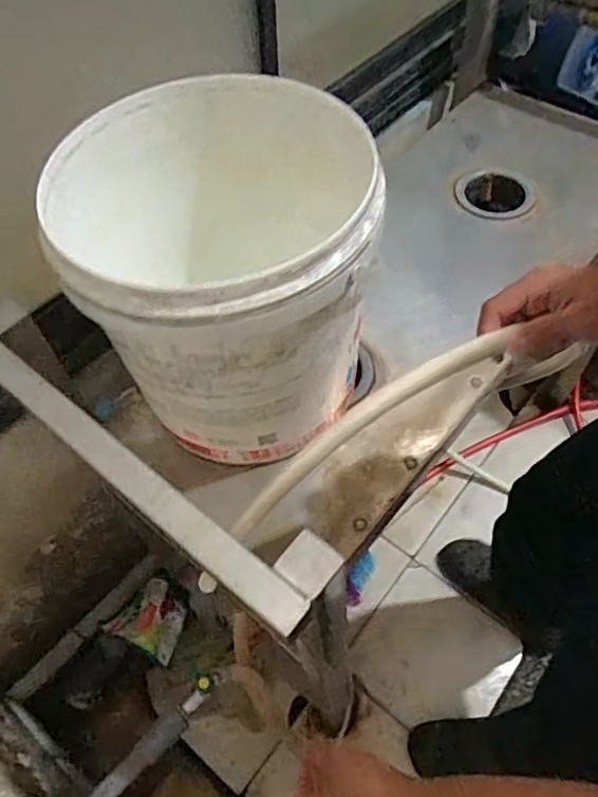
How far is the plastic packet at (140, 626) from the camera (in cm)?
128.8
